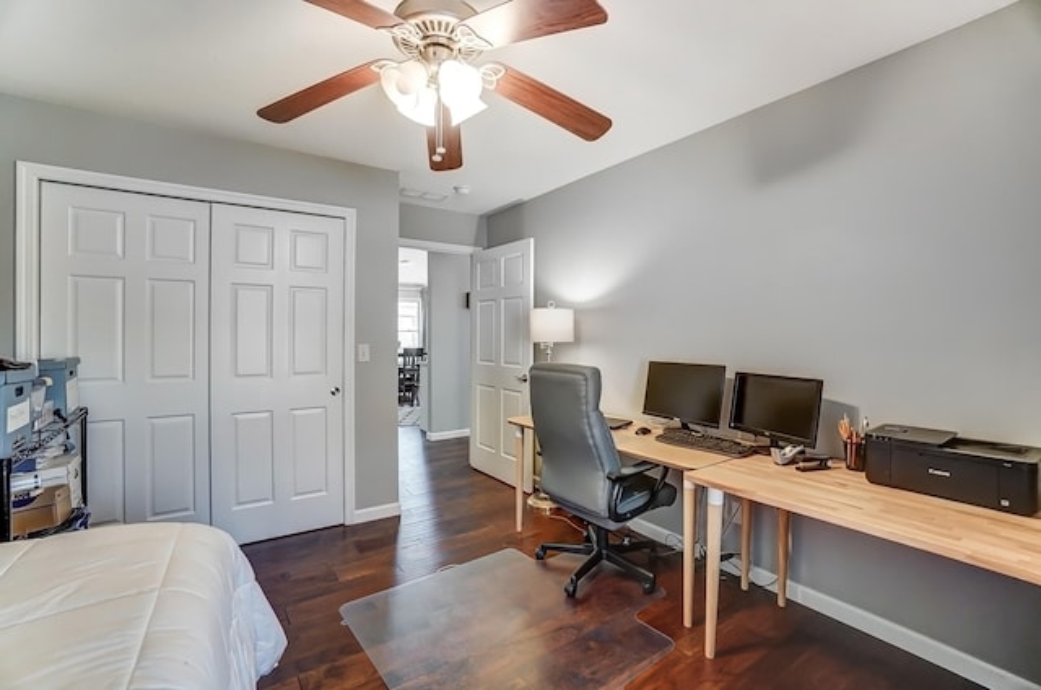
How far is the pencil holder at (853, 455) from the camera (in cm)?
198.1
